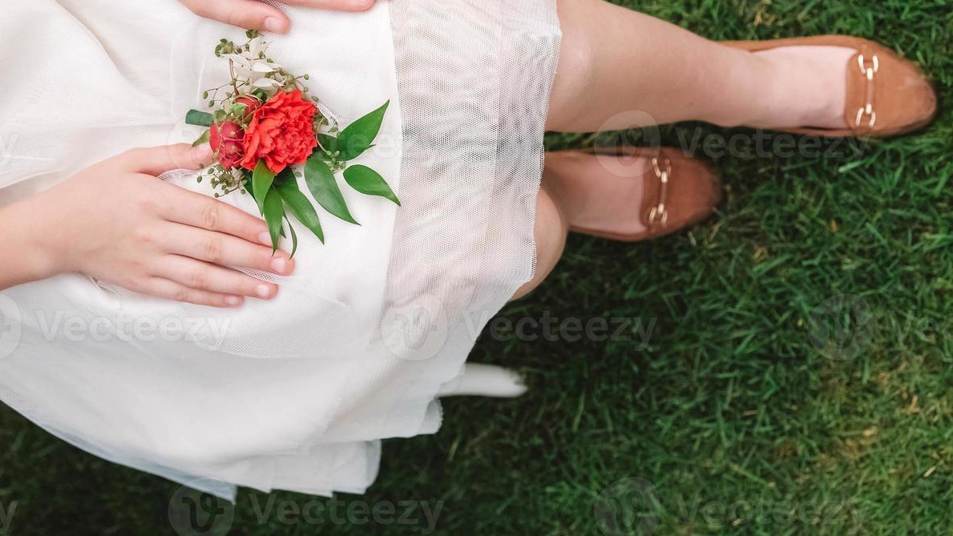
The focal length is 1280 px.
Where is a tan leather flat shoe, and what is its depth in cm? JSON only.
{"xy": [870, 87], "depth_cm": 91.7}
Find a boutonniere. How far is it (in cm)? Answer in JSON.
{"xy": [283, 143], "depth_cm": 63.6}
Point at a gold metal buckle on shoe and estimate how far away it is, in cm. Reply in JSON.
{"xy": [867, 89], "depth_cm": 91.7}
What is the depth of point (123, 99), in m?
0.677
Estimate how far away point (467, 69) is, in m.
0.670
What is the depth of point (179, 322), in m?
0.682
